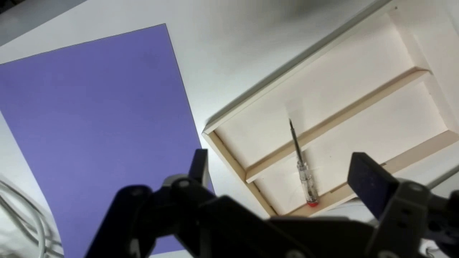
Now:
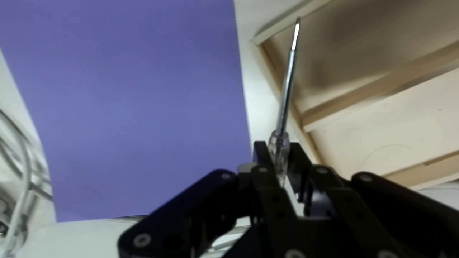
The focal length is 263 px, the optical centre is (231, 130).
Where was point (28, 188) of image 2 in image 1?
[44, 252]
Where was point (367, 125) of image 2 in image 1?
[289, 171]
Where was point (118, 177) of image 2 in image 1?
hidden
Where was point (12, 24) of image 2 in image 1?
[28, 131]
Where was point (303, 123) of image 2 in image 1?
[246, 177]
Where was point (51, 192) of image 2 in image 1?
[61, 252]
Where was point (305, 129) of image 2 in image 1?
[247, 181]
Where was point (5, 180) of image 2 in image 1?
[18, 247]
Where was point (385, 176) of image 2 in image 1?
[308, 203]
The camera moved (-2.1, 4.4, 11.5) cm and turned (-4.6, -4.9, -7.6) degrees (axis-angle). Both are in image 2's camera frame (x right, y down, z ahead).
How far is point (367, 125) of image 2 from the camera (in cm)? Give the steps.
In image 1: (289, 171)
Lens distortion: small
Corrected for the turn = (289, 171) rotated by (4.6, 4.9, 7.6) degrees = (308, 159)
Parallax in x = 308 − 367 = -59 px
Pixels from centre = 308 − 231 = 77 px
Depth = (focal length × move right − pixels from centre × move ahead) / parallax = (263 × (-2.1) − 77 × 11.5) / (-59) = (-552.3 − 885.5) / (-59) = -1437.8 / (-59) = 24.4 cm
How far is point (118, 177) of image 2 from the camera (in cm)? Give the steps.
In image 1: hidden, so can't triangulate
Depth by eye ≈ 32.0 cm
